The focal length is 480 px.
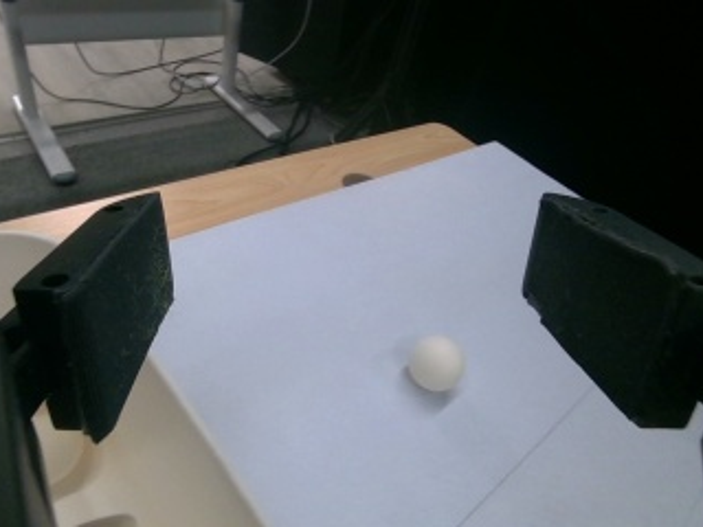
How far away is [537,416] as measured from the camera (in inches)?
14.41

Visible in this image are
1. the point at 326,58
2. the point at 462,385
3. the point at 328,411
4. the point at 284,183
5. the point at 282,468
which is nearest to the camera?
the point at 282,468

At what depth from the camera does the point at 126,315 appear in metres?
0.08

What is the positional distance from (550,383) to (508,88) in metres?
1.25

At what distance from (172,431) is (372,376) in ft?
0.68

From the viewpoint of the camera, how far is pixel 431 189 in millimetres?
566

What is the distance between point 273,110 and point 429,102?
752 millimetres

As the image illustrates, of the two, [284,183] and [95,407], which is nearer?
[95,407]

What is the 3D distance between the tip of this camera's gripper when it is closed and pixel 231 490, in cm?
8.2

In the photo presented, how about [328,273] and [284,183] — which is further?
[284,183]

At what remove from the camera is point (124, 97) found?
185.4 cm

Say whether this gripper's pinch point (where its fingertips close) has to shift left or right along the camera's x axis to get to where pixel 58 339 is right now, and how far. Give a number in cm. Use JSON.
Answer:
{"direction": "left", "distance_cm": 4.0}

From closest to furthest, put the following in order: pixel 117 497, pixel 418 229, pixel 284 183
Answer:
pixel 117 497, pixel 418 229, pixel 284 183

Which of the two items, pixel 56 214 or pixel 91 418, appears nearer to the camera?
pixel 91 418

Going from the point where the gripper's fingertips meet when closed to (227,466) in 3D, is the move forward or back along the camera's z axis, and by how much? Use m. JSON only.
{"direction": "forward", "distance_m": 0.027}

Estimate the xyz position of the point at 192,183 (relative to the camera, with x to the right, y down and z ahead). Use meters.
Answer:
(-0.171, -0.086, 0.500)

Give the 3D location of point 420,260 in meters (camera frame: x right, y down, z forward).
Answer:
(0.065, -0.003, 0.465)

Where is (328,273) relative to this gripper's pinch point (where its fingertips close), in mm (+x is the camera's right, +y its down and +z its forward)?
(-18, 13, 314)

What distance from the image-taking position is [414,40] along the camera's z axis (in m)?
1.53

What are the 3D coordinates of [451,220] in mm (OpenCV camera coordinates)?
(108, -47, 528)

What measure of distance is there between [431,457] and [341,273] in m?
0.17

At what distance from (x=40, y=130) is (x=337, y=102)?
1097 millimetres

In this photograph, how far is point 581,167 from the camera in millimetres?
1308

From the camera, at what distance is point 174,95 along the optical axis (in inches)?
77.45

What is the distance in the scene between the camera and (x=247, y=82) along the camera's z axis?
86.52 inches

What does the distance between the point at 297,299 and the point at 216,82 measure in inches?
77.82

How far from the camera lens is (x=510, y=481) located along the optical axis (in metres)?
0.32
